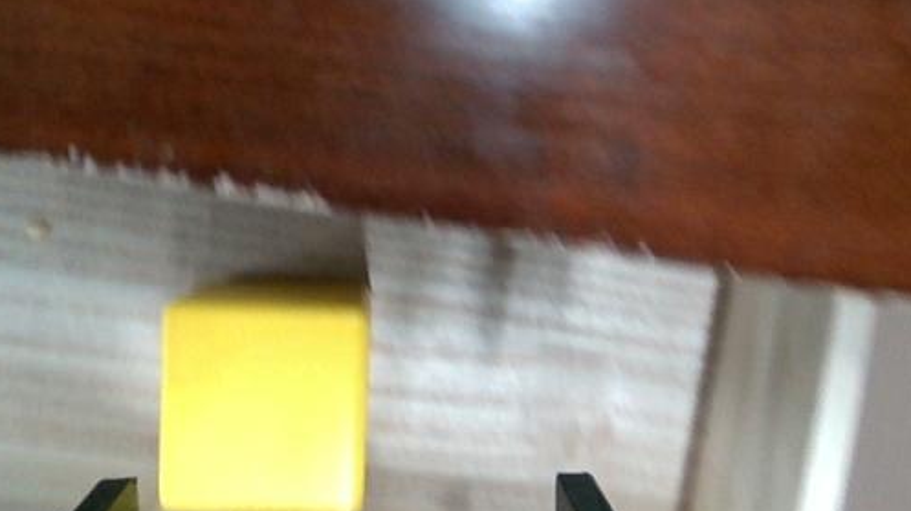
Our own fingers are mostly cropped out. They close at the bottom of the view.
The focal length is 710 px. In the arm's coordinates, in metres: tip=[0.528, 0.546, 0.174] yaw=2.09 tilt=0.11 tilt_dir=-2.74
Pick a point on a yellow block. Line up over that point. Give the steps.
Yellow block: at (263, 438)
Going straight down, the gripper lands at: (349, 478)
Gap right in the image ≈ -0.020 m
Gap up in the image ≈ 0.009 m
Image right, in the arm's axes = (cos(yaw), sin(yaw)) = (cos(2.09), sin(2.09)) = (-0.496, 0.868)
Image up, in the arm's axes = (-sin(yaw), cos(yaw)) = (-0.868, -0.496)
Move = gap right · image right + gap up · image up = -0.020 · (-0.496, 0.868) + 0.009 · (-0.868, -0.496) = (0.002, -0.022) m
New position = tip + move = (0.528, 0.546) + (0.002, -0.022) = (0.530, 0.524) m
Distance to move = √(0.002² + (-0.022)²) = 0.022 m
Lined up before moving (within 0.02 m)? 0.022 ≥ 0.02, so no
